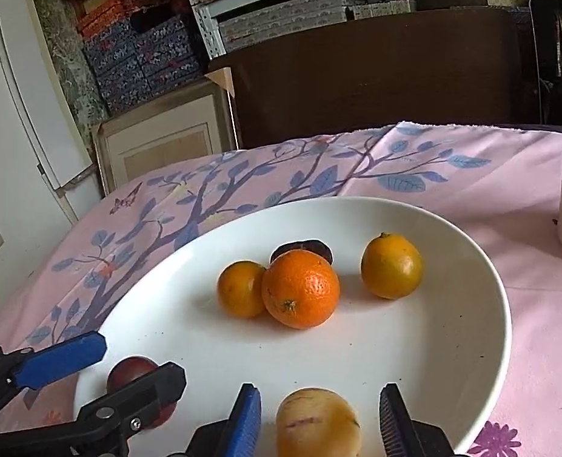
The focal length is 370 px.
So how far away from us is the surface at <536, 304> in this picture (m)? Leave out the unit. 0.182
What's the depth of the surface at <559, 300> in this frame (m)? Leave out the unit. 0.178
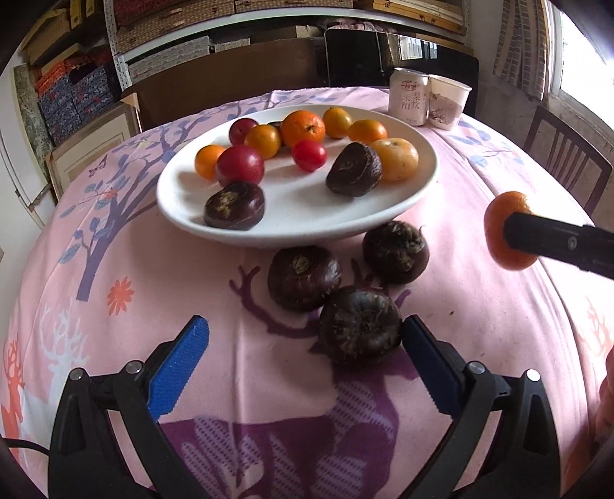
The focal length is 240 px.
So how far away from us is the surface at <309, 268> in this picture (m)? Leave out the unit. 0.127
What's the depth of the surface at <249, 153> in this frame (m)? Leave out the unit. 0.170
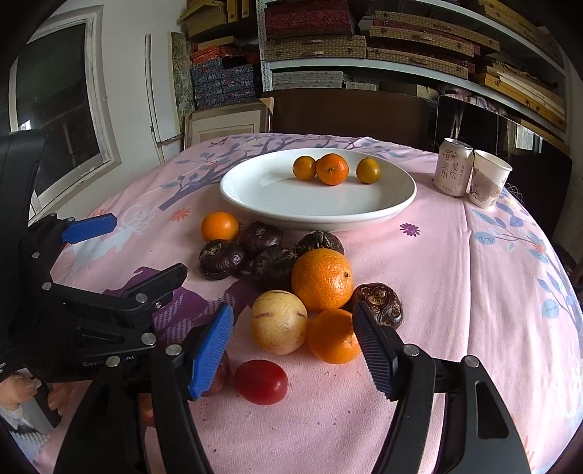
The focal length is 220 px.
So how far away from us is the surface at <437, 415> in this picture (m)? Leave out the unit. 0.089
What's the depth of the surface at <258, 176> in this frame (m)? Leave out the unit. 0.336
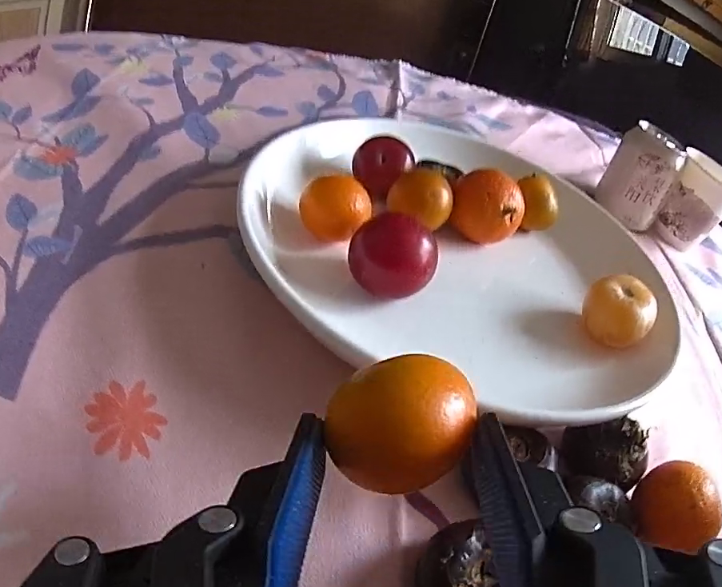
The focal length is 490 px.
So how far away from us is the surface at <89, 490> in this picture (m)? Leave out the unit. 0.142
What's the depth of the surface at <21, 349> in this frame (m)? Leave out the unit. 0.171
